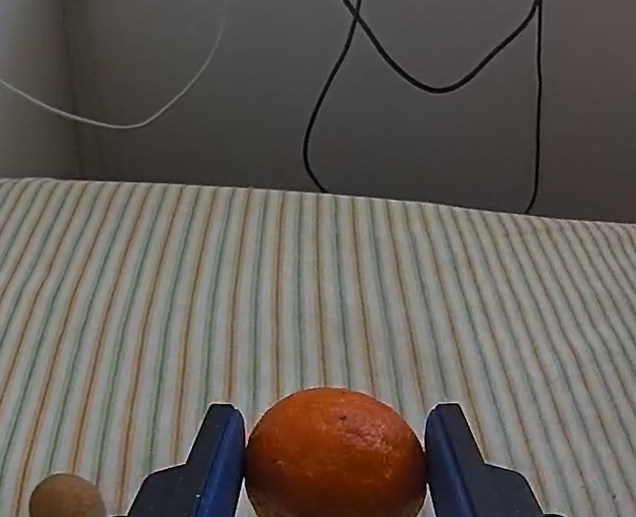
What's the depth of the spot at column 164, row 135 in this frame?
50.4 cm

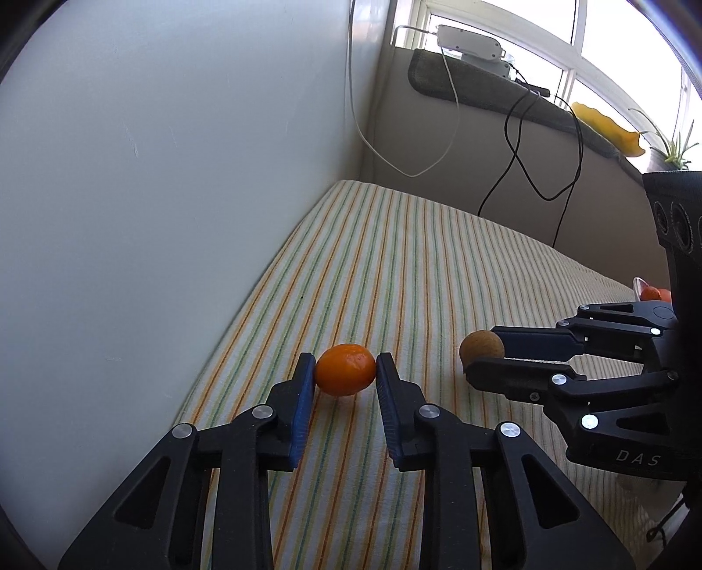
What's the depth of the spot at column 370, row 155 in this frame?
43.6 cm

